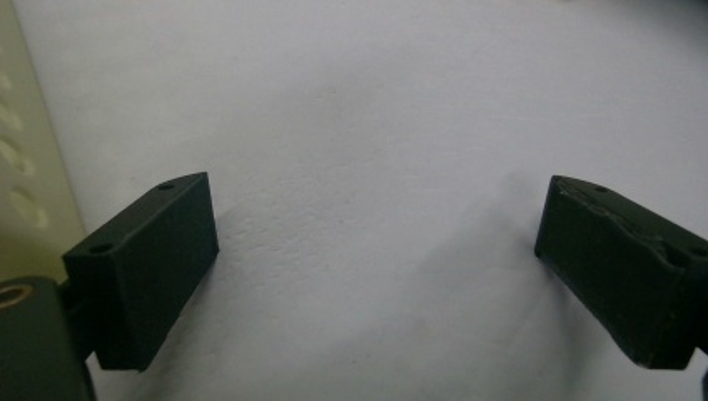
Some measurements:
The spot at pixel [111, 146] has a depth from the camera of 112 millimetres.
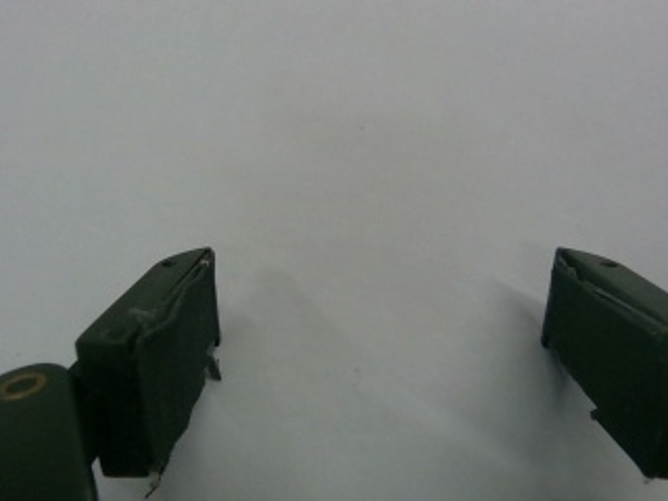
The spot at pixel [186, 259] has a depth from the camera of 86 millimetres.
